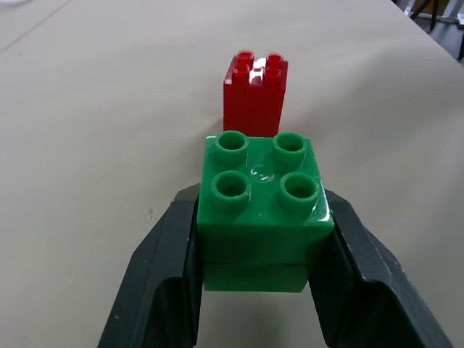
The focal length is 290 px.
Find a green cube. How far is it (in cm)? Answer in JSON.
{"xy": [264, 217], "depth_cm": 6.8}
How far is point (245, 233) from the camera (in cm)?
6.8
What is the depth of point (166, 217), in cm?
7.1
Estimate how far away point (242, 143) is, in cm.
8.2
